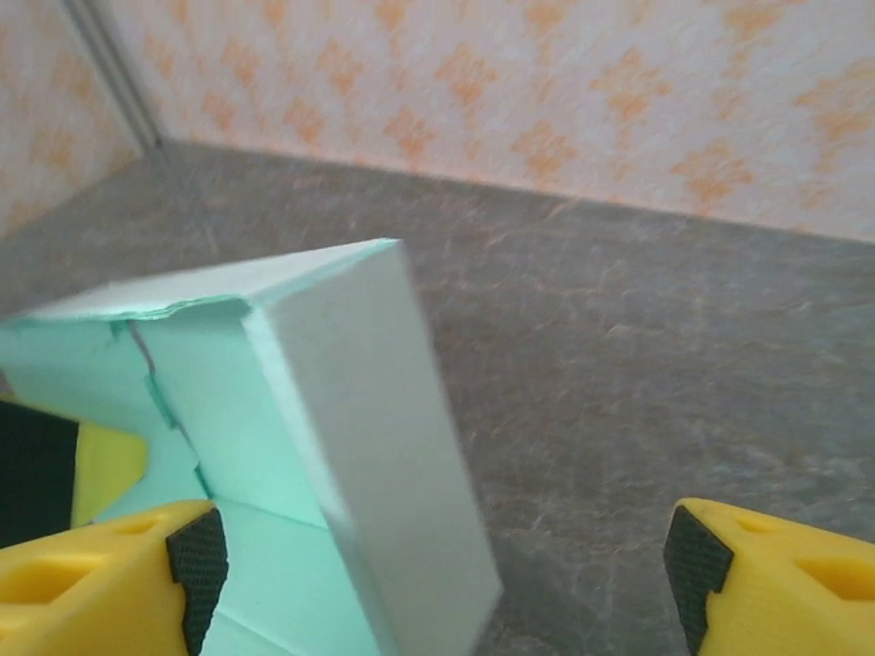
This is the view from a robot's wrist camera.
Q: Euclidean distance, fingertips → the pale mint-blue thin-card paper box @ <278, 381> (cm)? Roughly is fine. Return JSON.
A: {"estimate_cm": 4}
